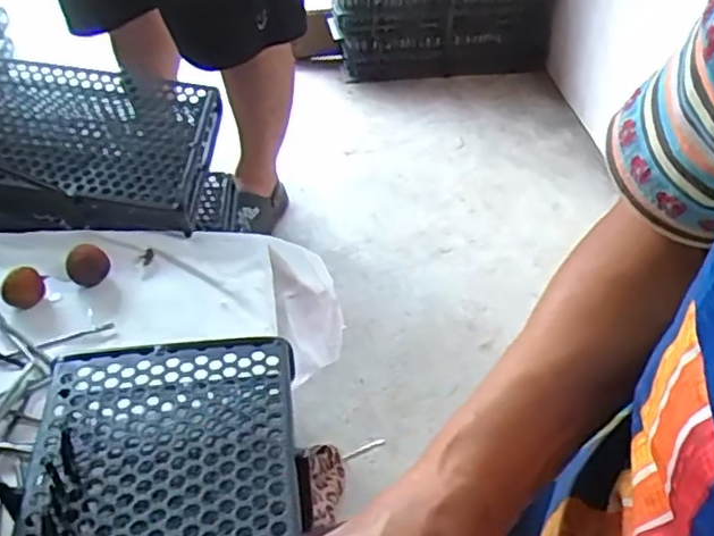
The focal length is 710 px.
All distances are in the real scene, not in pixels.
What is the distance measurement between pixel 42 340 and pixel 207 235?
0.188m

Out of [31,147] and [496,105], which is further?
[496,105]

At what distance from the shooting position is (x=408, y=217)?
1.704 meters

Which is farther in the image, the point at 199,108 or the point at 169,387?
the point at 199,108

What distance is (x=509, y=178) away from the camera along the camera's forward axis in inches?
71.89

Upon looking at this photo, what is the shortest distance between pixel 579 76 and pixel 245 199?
0.966 metres

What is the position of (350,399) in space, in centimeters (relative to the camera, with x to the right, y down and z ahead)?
(-1.1, 23.3, 126.8)

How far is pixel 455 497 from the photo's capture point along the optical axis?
0.273m

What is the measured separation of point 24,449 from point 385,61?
79.28 inches

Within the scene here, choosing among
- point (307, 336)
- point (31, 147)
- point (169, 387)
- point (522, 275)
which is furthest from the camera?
point (522, 275)

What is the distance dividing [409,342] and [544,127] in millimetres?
976

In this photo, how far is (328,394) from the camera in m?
1.271

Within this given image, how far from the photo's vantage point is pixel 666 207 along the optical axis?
11.45 inches

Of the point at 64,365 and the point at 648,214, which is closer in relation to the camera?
the point at 648,214

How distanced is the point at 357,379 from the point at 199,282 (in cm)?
69.4

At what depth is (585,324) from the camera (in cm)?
32.8

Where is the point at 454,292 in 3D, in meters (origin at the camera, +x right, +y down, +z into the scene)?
(0.206, 0.052, 1.493)

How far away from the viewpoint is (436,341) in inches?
54.82

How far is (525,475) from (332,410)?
37.89 inches

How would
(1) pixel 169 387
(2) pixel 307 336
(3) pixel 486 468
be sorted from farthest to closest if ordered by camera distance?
(2) pixel 307 336 → (1) pixel 169 387 → (3) pixel 486 468

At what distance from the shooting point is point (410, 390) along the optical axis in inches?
50.66

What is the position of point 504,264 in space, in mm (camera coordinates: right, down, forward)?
(326, -9, 1556)

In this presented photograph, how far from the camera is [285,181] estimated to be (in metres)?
1.784
